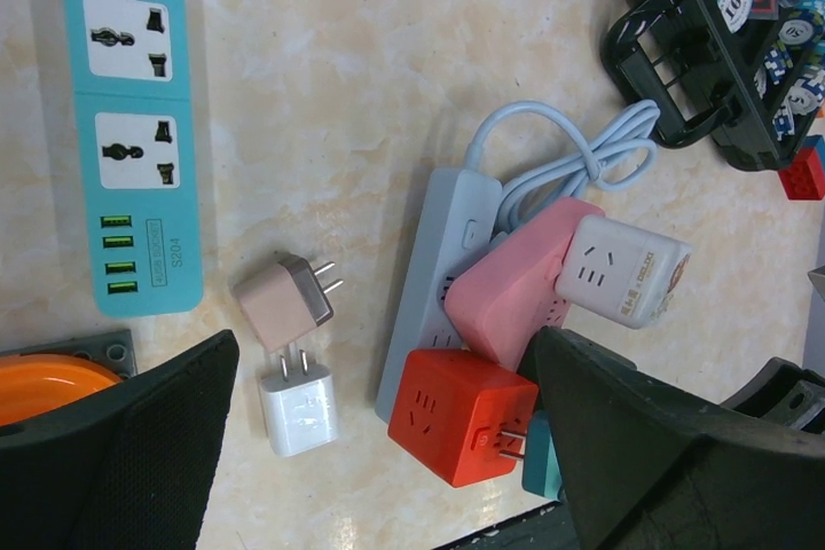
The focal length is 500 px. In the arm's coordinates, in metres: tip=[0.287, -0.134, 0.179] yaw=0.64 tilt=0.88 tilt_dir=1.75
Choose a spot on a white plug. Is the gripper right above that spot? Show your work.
White plug: pixel (300, 403)
Spot straight below the gripper: (267, 286)
Gap right in the image ≈ 0.019 m
Gap up in the image ≈ -0.072 m
Image right, in the arm's axes = (cos(yaw), sin(yaw)) = (cos(0.64), sin(0.64)) = (0.802, 0.597)
Image up, in the arm's axes = (-sin(yaw), cos(yaw)) = (-0.597, 0.802)
Move = gap right · image right + gap up · image up = 0.019 · (0.802, 0.597) + (-0.072) · (-0.597, 0.802) = (0.058, -0.046) m
New position = tip + move = (0.287, -0.134) + (0.058, -0.046) = (0.345, -0.180) m
Length of the move = √(0.058² + (-0.046)²) = 0.074 m
Lined up (within 0.02 m)? 0.074 ≥ 0.02, so no
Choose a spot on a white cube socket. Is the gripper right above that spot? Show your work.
White cube socket: pixel (623, 269)
Spot straight below the gripper: (267, 286)
Gap right in the image ≈ 0.193 m
Gap up in the image ≈ 0.007 m
Image right, in the arm's axes = (cos(yaw), sin(yaw)) = (cos(0.64), sin(0.64)) = (0.802, 0.597)
Image up, in the arm's axes = (-sin(yaw), cos(yaw)) = (-0.597, 0.802)
Move = gap right · image right + gap up · image up = 0.193 · (0.802, 0.597) + 0.007 · (-0.597, 0.802) = (0.151, 0.121) m
New position = tip + move = (0.287, -0.134) + (0.151, 0.121) = (0.438, -0.013) m
Length of the move = √(0.151² + 0.121²) = 0.193 m
Lined up (within 0.02 m)? 0.193 ≥ 0.02, so no
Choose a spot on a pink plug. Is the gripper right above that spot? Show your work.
Pink plug: pixel (283, 300)
Spot straight below the gripper: (267, 286)
Gap right in the image ≈ 0.008 m
Gap up in the image ≈ -0.009 m
Image right, in the arm's axes = (cos(yaw), sin(yaw)) = (cos(0.64), sin(0.64)) = (0.802, 0.597)
Image up, in the arm's axes = (-sin(yaw), cos(yaw)) = (-0.597, 0.802)
Move = gap right · image right + gap up · image up = 0.008 · (0.802, 0.597) + (-0.009) · (-0.597, 0.802) = (0.012, -0.002) m
New position = tip + move = (0.287, -0.134) + (0.012, -0.002) = (0.299, -0.136) m
Length of the move = √(0.012² + (-0.002)²) = 0.012 m
Lined up (within 0.02 m)? 0.012 < 0.02, so yes
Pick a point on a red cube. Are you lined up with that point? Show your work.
Red cube: pixel (457, 414)
Spot straight below the gripper: (267, 286)
Gap right in the image ≈ 0.088 m
Gap up in the image ≈ -0.069 m
Image right, in the arm's axes = (cos(yaw), sin(yaw)) = (cos(0.64), sin(0.64)) = (0.802, 0.597)
Image up, in the arm's axes = (-sin(yaw), cos(yaw)) = (-0.597, 0.802)
Move = gap right · image right + gap up · image up = 0.088 · (0.802, 0.597) + (-0.069) · (-0.597, 0.802) = (0.112, -0.003) m
New position = tip + move = (0.287, -0.134) + (0.112, -0.003) = (0.399, -0.137) m
Length of the move = √(0.112² + (-0.003)²) = 0.112 m
Lined up (within 0.02 m)? 0.112 ≥ 0.02, so no
